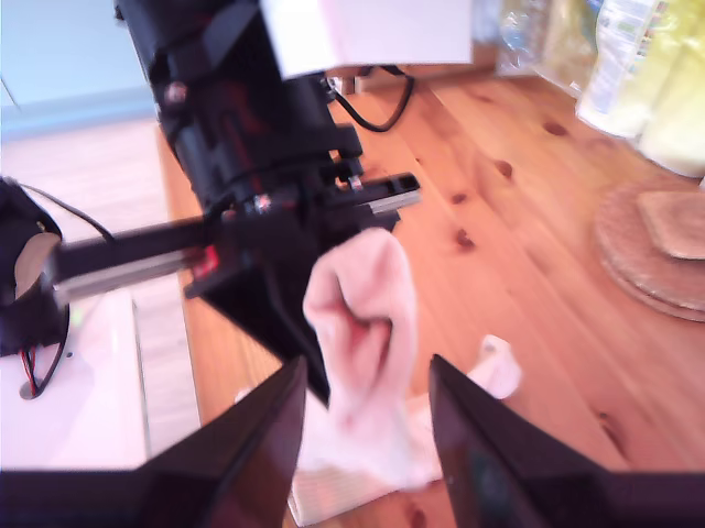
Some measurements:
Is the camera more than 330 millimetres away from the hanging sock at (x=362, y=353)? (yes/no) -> no
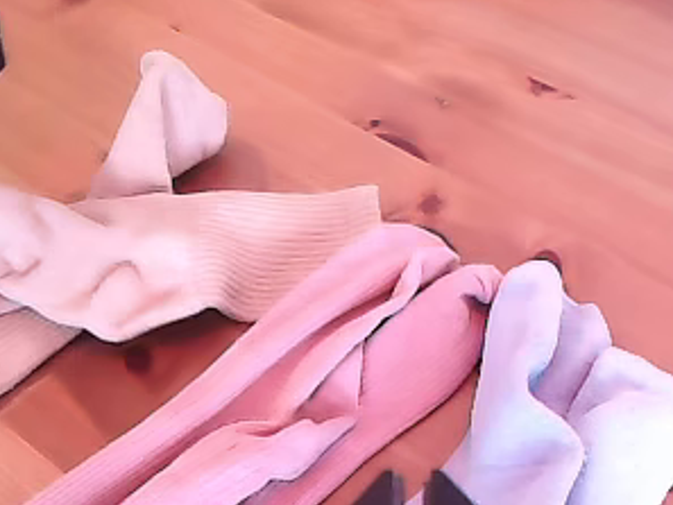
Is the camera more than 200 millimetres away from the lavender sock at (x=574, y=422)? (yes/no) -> yes
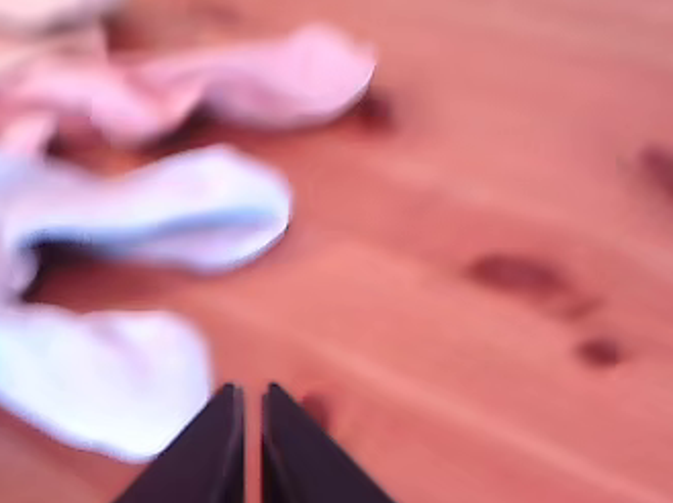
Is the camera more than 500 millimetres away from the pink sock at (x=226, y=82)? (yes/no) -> no
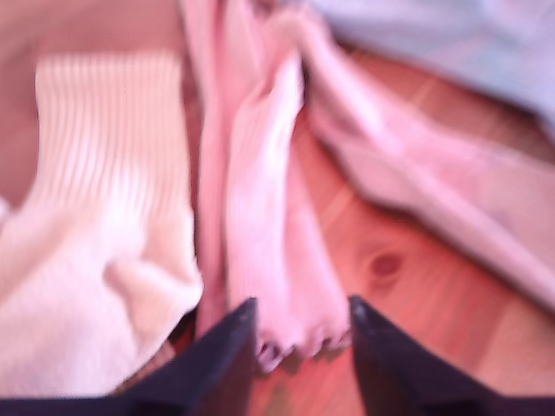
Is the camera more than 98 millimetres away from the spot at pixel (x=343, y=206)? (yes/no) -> yes
